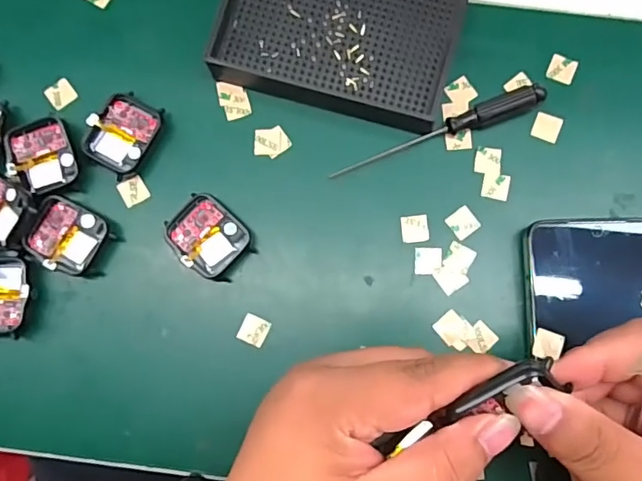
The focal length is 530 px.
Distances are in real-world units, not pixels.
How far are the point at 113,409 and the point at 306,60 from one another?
0.229 m

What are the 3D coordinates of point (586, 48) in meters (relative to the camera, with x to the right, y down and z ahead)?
(0.161, -0.116, 0.315)

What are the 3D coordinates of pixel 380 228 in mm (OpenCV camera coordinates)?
(36, -7, 313)

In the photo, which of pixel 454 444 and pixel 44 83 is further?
pixel 44 83

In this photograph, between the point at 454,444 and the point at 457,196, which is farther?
the point at 457,196

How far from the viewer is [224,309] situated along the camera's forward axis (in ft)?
1.020

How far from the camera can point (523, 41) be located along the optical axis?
320 mm

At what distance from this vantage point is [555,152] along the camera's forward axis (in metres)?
0.312

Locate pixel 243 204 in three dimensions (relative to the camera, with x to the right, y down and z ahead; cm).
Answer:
(-4.5, -2.1, 32.3)

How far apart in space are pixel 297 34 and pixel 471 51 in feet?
0.343

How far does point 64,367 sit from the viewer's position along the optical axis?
315 millimetres

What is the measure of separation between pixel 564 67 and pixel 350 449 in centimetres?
26.1

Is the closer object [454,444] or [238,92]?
[454,444]

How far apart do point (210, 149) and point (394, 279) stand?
13.5 centimetres

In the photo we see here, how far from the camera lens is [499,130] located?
31.3 centimetres

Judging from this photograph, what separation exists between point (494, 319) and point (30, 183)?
279 mm

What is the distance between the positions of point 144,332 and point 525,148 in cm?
24.8

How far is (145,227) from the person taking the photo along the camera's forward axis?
12.70 inches

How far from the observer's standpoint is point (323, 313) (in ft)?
1.015

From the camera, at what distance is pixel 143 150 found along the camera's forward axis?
1.058ft

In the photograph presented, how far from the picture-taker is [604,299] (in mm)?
280

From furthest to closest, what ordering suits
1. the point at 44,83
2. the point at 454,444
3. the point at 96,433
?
the point at 44,83 → the point at 96,433 → the point at 454,444

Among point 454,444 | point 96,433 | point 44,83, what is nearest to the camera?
point 454,444
